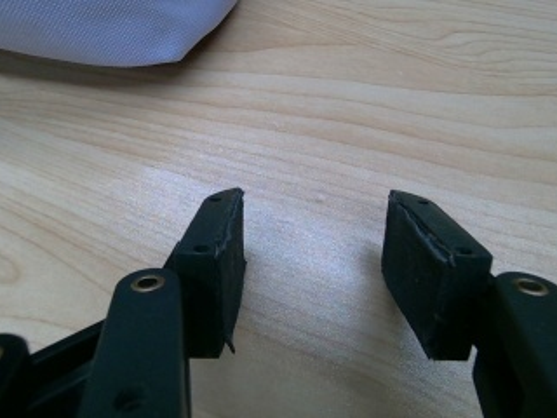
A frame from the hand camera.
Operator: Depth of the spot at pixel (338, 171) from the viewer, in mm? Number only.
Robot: 125
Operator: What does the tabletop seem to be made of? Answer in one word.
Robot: Wood
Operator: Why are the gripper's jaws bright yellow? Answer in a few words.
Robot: They're black, not yellow.
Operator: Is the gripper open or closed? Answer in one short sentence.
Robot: The gripper is open.
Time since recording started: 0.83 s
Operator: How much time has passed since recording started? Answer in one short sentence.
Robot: 0.83 seconds have passed since recording started.
